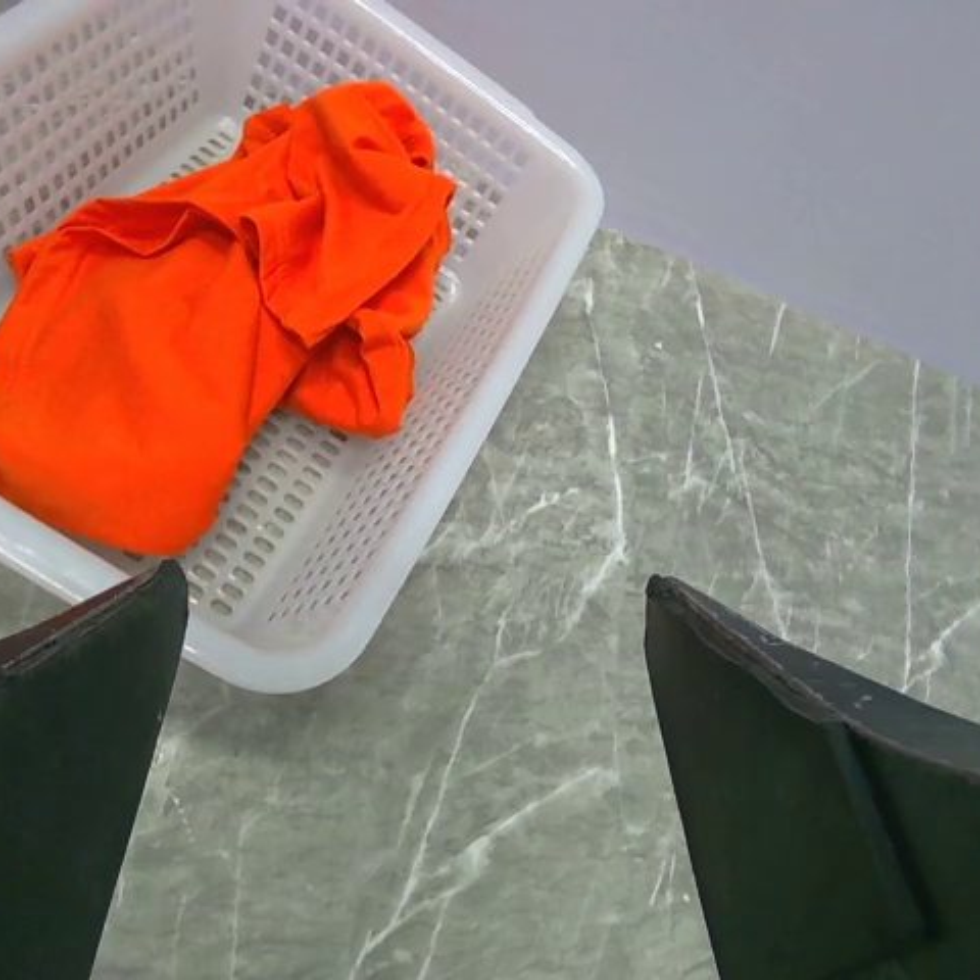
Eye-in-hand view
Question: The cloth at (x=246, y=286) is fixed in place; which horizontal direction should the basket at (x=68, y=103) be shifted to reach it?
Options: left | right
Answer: right

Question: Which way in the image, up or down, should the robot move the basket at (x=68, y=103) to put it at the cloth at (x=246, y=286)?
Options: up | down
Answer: down

